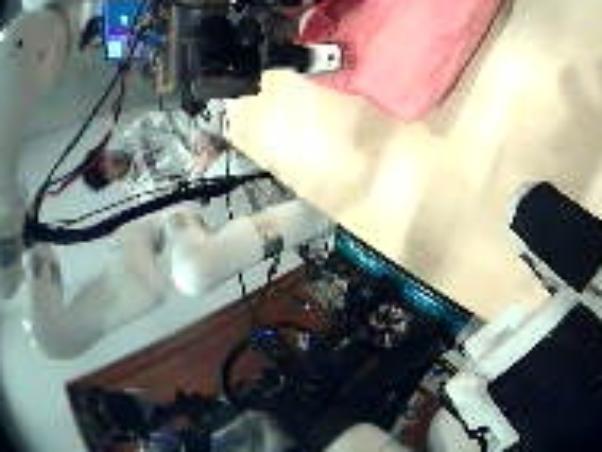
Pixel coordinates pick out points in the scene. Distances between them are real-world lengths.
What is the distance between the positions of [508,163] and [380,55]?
0.169m

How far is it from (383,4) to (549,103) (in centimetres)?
19.4

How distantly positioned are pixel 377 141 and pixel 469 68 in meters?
0.154

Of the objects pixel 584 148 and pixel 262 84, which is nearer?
pixel 584 148

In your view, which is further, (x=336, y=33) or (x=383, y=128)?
(x=383, y=128)

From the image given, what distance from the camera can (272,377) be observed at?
12.35 inches

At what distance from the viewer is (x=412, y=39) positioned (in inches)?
5.75

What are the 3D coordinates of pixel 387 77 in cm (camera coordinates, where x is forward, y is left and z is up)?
(17.8, -7.1, 13.2)

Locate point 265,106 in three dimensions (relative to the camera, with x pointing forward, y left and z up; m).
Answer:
(0.503, 0.088, 0.259)

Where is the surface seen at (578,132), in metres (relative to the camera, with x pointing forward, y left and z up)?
(0.105, -0.237, 0.076)

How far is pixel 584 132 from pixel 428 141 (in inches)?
6.73

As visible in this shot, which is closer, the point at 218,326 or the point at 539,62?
the point at 539,62

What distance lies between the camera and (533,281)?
0.615 ft

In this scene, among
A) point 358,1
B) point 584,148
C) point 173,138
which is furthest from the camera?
point 173,138

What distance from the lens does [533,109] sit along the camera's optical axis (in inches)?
5.25

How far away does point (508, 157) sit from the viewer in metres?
0.172

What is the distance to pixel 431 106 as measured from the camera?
17.5 centimetres

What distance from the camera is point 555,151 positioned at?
0.426 ft

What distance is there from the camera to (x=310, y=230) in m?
0.507

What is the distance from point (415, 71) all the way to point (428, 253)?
23.6 centimetres

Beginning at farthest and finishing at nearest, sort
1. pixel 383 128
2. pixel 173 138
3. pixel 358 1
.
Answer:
1. pixel 173 138
2. pixel 383 128
3. pixel 358 1

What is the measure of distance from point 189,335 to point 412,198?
1659 millimetres

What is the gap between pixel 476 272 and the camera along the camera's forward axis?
24.8cm
